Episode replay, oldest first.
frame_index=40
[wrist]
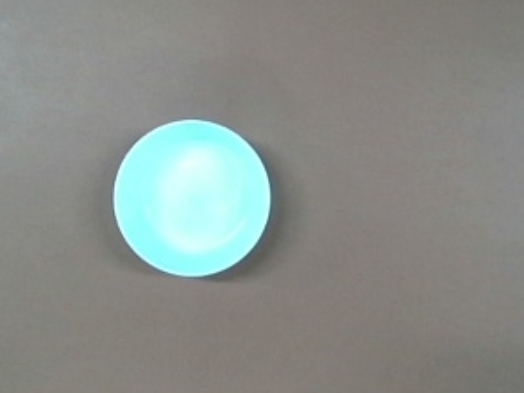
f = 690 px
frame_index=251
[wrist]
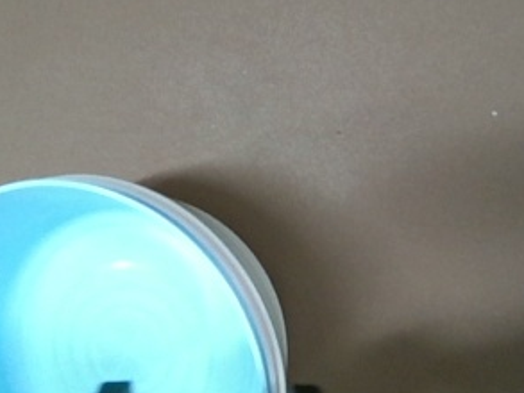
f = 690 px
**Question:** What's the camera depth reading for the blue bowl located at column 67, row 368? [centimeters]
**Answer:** 23.5 cm.

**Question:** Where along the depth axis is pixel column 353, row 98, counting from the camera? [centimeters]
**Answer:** 22.3 cm.

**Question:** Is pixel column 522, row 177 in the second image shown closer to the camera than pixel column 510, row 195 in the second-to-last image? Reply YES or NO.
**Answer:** YES.

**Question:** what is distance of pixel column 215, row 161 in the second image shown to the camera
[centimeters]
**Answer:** 23.8 cm.

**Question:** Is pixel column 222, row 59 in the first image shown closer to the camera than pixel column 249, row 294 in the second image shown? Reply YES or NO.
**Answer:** NO.

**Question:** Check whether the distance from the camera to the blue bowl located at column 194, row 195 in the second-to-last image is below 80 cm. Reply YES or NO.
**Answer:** YES.

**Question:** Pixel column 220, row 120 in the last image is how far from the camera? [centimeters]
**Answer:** 23.7 cm.

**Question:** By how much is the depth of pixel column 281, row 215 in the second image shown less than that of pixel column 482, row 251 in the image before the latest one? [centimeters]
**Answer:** 33.7 cm.

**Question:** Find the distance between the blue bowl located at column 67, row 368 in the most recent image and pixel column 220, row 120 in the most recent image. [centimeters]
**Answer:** 9.9 cm.

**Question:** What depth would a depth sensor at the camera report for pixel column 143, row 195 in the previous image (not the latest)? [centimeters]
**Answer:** 55.7 cm.

